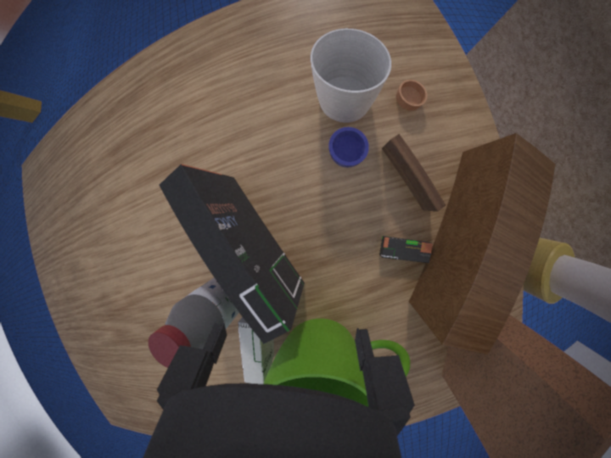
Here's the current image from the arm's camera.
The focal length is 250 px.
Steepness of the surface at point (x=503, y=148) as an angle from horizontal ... 90°
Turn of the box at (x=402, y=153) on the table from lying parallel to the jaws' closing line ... 54°
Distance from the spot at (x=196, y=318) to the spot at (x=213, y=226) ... 7.2 centimetres
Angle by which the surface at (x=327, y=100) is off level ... 88°
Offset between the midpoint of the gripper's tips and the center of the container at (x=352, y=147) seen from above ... 13.0 centimetres
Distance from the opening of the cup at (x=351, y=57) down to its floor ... 8.3 centimetres
